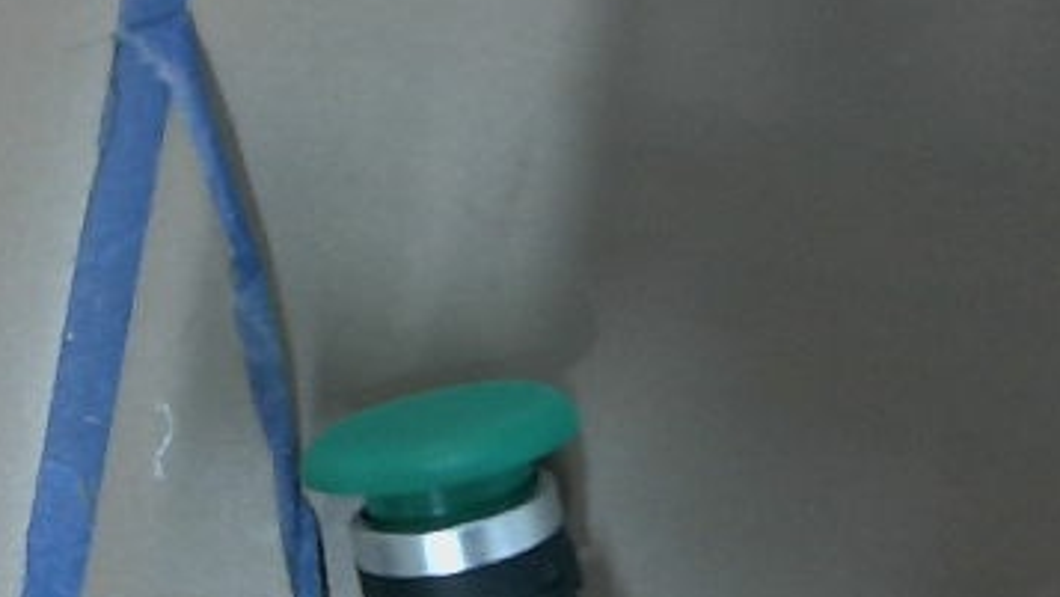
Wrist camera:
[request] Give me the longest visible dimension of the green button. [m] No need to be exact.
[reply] I'd put the green button at 0.04 metres.
